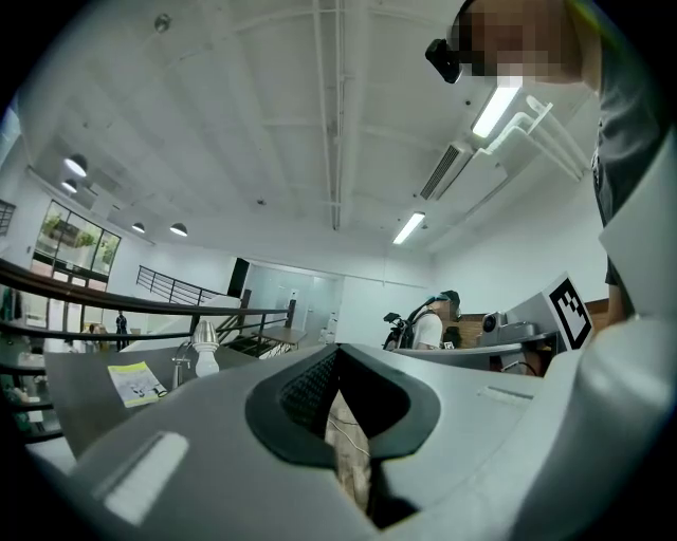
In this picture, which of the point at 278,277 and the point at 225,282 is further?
the point at 278,277

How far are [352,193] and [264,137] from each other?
1919 millimetres

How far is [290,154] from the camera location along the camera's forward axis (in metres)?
2.40

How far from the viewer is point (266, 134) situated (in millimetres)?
1985

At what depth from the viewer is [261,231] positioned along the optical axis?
4420 millimetres

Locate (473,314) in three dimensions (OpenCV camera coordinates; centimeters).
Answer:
(259.3, 90.2, 244.2)

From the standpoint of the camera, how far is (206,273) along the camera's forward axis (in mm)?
4275

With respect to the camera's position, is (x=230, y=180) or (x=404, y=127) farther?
(x=230, y=180)

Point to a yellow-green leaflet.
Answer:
(136, 381)

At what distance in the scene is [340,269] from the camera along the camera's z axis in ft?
13.79

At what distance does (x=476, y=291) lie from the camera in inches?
97.53

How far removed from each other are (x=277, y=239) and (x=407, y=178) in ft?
11.82

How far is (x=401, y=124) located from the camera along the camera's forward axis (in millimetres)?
1525

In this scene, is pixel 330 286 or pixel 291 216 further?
pixel 330 286

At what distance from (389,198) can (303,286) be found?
13.464ft

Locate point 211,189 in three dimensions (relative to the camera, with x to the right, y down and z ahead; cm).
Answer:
(-339.7, -209.4, 338.5)

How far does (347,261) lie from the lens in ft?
13.91

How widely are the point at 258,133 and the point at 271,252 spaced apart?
298.6 cm

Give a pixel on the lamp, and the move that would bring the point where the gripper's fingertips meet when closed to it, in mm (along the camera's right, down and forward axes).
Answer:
(201,350), offset (-287, 118, 137)
